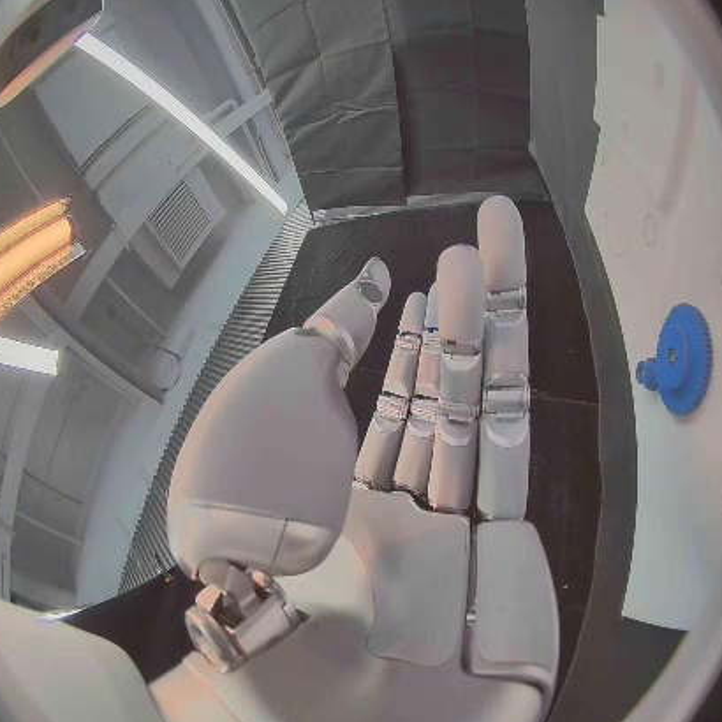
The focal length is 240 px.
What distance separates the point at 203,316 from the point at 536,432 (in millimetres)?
1990

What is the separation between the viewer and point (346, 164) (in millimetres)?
1128

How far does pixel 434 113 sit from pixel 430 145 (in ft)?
0.43

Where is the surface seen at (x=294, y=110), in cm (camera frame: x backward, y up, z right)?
(-94.6, 103.9, -32.4)

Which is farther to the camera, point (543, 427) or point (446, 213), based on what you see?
point (446, 213)

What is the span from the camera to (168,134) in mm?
1102

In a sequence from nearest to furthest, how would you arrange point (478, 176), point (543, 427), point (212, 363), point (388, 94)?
point (543, 427)
point (388, 94)
point (478, 176)
point (212, 363)

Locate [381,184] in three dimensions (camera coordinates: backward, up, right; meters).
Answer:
(-1.160, 0.762, 0.119)

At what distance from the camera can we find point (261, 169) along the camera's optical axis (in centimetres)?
204.9

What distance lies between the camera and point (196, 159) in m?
1.35

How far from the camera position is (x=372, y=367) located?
852mm

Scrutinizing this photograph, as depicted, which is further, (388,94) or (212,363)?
(212,363)

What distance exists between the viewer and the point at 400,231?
1.13 m

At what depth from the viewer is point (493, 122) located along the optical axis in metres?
0.78

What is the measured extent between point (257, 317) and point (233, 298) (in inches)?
16.91

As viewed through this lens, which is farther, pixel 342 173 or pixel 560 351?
pixel 342 173

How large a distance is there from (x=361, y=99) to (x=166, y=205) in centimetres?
159.9

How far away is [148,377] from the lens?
1286 mm

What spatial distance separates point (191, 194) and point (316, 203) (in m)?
1.17

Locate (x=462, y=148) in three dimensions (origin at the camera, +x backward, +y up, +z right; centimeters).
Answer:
(-92.0, 80.1, 49.7)

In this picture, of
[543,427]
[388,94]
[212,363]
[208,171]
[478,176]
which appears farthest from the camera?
[208,171]

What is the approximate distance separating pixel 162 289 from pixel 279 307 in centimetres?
120.0

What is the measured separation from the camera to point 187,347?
4.660ft
